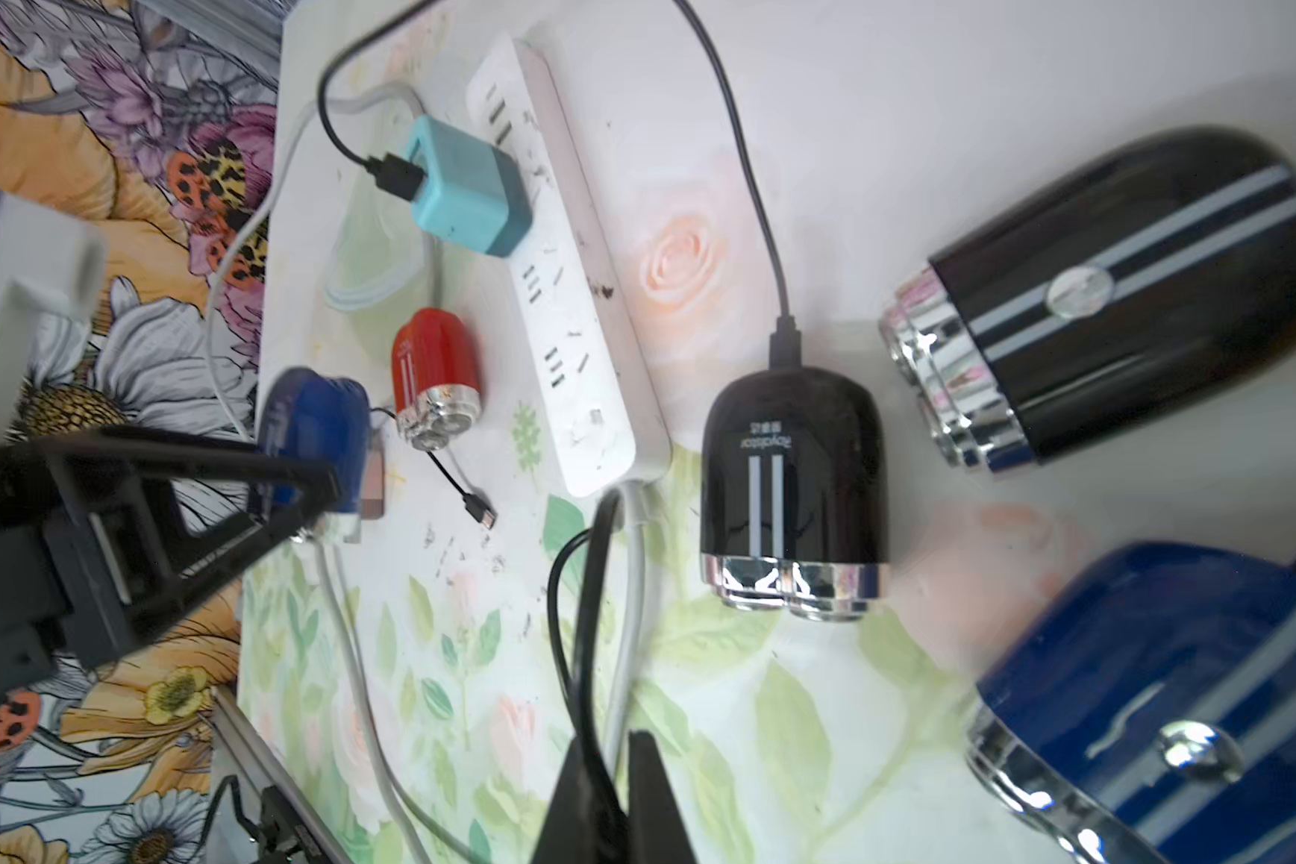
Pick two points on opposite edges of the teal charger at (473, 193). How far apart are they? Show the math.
Physical span ≈ 4.7 cm
Edges: (424, 172), (531, 219)
Span in pixels = √((531 - 424)² + (219 - 172)²) = 117 px
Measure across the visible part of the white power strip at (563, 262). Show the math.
Physical span ≈ 4.6 cm
Edges: (512, 278), (606, 250)
Span in pixels = √((606 - 512)² + (278 - 250)²) = 98 px
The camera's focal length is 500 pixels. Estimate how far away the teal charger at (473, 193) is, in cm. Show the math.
Depth = focal length · physical span / span in pixels = 500 · 4.7 / 117 = 20.1 cm
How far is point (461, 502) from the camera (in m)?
0.30
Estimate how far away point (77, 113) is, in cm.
49.0
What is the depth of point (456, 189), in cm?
20.5
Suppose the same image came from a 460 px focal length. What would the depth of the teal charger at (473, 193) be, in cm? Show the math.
Depth = focal length · physical span / span in pixels = 460 · 4.7 / 117 = 18.5 cm
